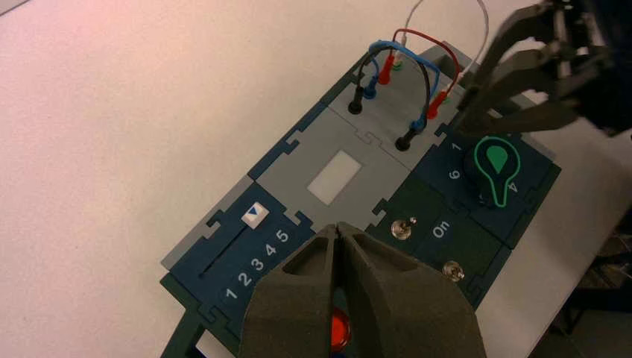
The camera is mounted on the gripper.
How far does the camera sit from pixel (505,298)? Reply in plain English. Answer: Pixel (505,298) sits about 350 millimeters away.
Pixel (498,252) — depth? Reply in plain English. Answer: It's 278 millimeters away.
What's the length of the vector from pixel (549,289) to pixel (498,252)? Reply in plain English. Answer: About 141 millimeters.
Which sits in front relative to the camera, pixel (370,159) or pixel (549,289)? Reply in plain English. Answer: Closer: pixel (370,159)
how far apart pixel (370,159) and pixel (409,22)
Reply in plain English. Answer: 276 millimeters
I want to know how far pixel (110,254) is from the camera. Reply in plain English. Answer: That's 340 millimeters.
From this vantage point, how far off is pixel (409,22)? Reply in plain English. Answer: 458 millimeters, roughly.
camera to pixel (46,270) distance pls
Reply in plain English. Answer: The depth is 331 millimeters.
